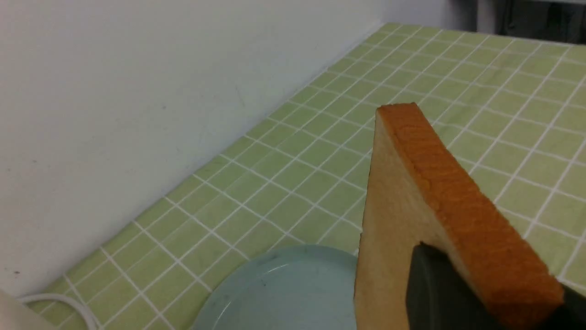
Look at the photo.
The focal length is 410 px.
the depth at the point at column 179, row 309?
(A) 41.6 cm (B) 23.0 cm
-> A
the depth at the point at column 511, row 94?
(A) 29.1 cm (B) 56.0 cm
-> B
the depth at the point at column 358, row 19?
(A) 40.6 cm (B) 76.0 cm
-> B
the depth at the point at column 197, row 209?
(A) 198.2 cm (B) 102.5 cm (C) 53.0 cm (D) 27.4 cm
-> C
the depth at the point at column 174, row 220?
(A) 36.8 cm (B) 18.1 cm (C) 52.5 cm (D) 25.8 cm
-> C
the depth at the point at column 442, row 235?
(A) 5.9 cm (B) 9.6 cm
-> B
